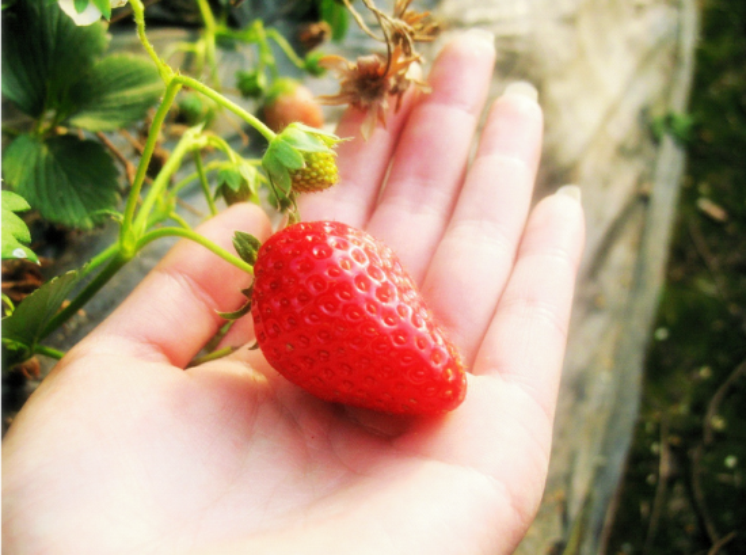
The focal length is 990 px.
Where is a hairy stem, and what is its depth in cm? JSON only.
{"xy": [195, 239], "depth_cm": 22.4}
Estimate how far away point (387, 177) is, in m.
0.283
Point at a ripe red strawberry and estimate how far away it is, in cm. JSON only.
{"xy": [350, 322], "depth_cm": 20.9}
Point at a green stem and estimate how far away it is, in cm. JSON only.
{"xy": [141, 168], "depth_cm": 21.5}
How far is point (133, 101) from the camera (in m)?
0.257
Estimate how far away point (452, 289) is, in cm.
25.2
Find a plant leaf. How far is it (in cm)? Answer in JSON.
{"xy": [115, 94], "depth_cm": 25.7}
